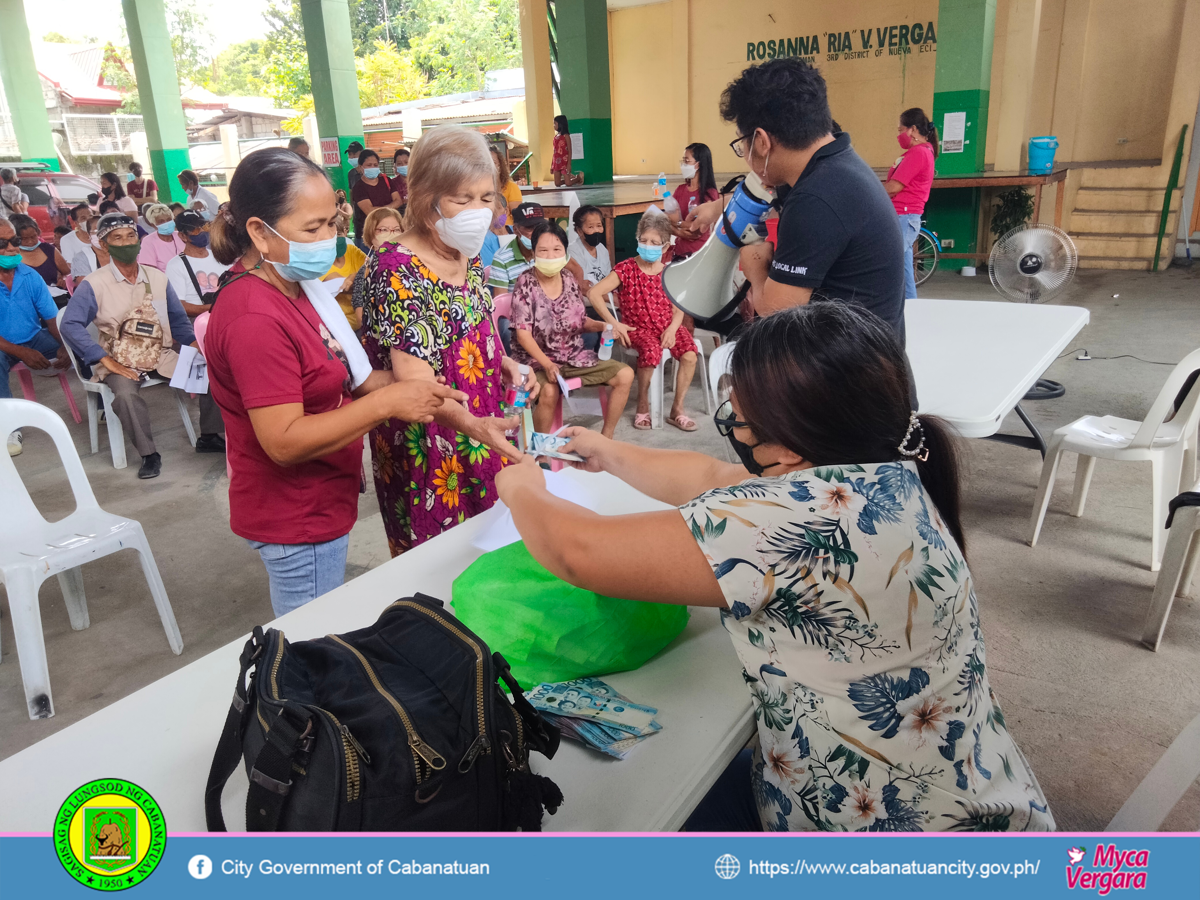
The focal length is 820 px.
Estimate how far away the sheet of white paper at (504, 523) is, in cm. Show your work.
Endpoints: (472, 543), (584, 489)
Real span ≈ 25.8 cm
Span in the image = sqrt((584 - 472)^2 + (543 - 489)^2) = 124 px
Distance = focal length * real span / span in the image = 820 * 25.8 / 124 = 170.6 cm
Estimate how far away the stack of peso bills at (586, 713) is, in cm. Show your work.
Endpoints: (540, 684), (642, 739)
Real span ≈ 16.2 cm
Span in the image = sqrt((642 - 540)^2 + (739 - 684)^2) = 116 px
Distance = focal length * real span / span in the image = 820 * 16.2 / 116 = 114.5 cm
